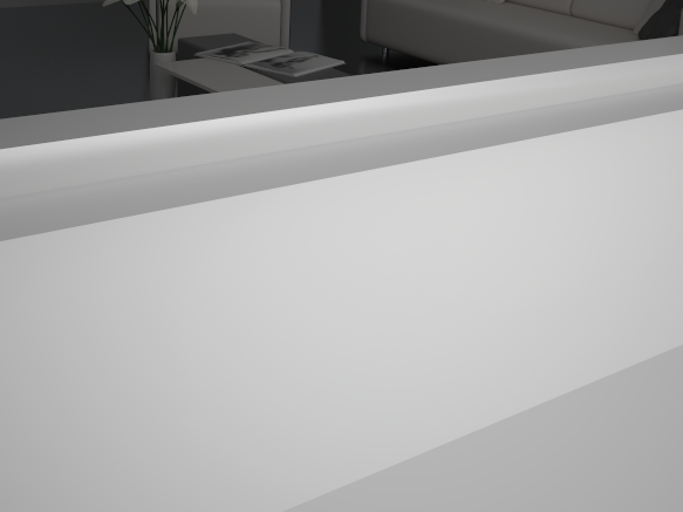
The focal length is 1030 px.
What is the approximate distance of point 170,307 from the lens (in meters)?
1.82

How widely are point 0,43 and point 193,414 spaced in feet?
14.6

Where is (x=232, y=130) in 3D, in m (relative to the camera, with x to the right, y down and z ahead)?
(-0.15, -0.17, 1.38)

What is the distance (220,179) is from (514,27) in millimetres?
3983

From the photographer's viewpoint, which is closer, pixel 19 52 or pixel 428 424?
pixel 428 424

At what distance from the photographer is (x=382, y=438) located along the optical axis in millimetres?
2248

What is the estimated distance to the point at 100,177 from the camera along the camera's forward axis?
4.26ft

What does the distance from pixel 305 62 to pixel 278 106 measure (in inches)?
115

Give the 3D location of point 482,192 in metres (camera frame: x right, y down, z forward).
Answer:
(0.30, -0.13, 2.17)

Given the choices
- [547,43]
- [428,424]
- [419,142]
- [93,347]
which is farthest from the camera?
[547,43]

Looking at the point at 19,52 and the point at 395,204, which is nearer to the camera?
the point at 395,204

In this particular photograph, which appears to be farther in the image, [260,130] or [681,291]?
[681,291]

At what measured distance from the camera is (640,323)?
2680 millimetres

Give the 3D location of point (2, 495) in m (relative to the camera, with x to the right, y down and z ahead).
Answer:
(-0.54, 0.37, 1.77)

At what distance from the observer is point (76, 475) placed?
6.01 feet

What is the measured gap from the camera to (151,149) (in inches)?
52.2

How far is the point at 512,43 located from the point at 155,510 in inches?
143

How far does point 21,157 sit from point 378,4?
15.7 ft

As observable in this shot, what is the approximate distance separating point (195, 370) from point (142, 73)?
3.68 metres

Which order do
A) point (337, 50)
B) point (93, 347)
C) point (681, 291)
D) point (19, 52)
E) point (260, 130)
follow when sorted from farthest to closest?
point (337, 50) → point (19, 52) → point (681, 291) → point (93, 347) → point (260, 130)

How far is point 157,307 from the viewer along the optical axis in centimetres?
180

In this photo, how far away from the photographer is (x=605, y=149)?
2359 mm

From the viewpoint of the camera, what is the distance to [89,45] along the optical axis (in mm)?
5856
